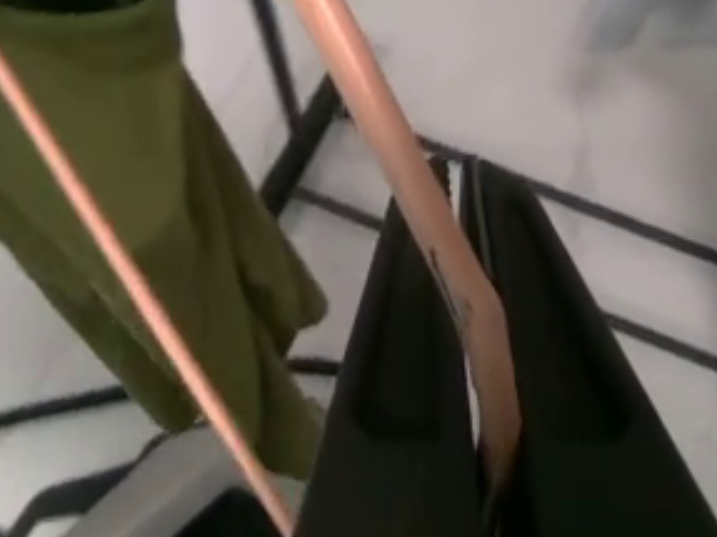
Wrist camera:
Query: Would you say the spot at pixel (61, 390) or the spot at pixel (543, 68) is farther from the camera? Use a full sentence.
Result: In terms of distance to the camera, between the spot at pixel (61, 390) and the spot at pixel (543, 68) the larger belongs to the spot at pixel (543, 68).
Query: How far does the spot at pixel (560, 121) lie from the point of view of this shot (inches)? Round it. Use a full sentence.
Result: The distance between the lens and the spot at pixel (560, 121) is 47 inches.
Query: Along the viewing direction, how far away is the spot at pixel (420, 78) (inches)? Round it. Use a full sentence.
Result: The depth at the spot at pixel (420, 78) is 48 inches.
Query: How far does the camera sit from the spot at pixel (81, 365) (inches)? Round it. Use a full sentence.
Result: From the viewpoint of this photo, the spot at pixel (81, 365) is 42 inches away.
